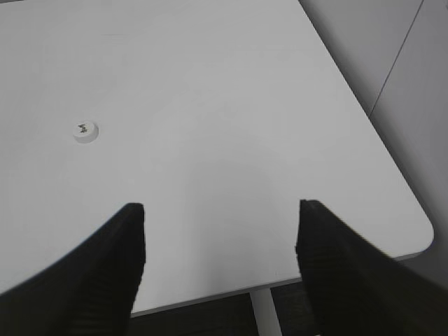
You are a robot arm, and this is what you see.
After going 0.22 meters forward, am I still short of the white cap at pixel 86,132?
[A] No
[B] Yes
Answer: B
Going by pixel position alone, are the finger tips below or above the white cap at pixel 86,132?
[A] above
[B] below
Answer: B
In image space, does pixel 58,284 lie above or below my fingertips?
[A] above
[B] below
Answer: B
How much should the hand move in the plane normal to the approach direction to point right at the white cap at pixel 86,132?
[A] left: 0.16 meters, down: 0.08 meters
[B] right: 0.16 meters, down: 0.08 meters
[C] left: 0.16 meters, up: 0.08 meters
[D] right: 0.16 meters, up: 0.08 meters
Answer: A
